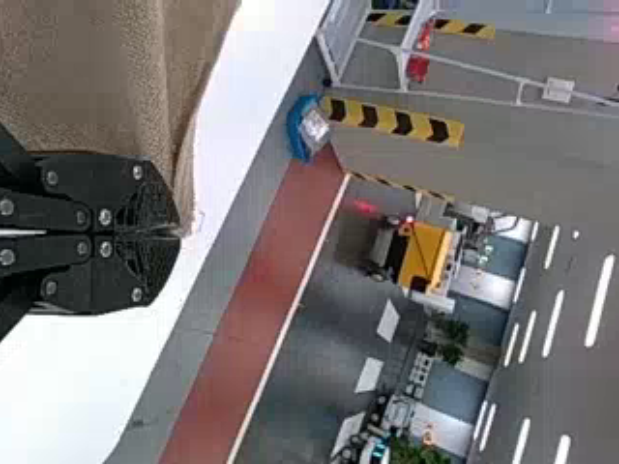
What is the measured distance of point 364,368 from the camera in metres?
6.393

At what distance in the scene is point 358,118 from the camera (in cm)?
226.6

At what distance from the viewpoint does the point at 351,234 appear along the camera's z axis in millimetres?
3790

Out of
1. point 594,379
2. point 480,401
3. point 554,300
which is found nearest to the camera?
point 594,379

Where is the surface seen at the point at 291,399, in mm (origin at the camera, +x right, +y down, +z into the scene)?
(-156, 1440, 3613)

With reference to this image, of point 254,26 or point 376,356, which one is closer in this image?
point 254,26

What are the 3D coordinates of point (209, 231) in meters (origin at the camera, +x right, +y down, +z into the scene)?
(-0.096, -0.001, 0.409)

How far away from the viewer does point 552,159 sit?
74.70 inches

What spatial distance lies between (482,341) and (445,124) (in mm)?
13792

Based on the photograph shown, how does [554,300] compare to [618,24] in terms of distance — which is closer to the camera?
[618,24]

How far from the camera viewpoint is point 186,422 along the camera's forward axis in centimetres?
216.2

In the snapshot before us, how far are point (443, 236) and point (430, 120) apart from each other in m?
2.458

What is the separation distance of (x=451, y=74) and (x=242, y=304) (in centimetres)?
165.5

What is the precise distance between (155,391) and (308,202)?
1.423m

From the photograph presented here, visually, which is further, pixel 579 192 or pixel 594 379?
pixel 594 379

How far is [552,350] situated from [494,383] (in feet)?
19.489

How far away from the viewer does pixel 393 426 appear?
332.92 inches

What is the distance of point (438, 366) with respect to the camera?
14.412 metres

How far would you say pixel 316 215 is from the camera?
290.9 centimetres

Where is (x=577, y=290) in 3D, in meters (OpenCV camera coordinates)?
(4.528, 0.999, 6.941)

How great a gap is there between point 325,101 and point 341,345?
3.077m

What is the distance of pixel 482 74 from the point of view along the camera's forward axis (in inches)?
83.07

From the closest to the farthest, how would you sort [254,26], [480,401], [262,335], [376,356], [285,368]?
[254,26] → [262,335] → [285,368] → [376,356] → [480,401]
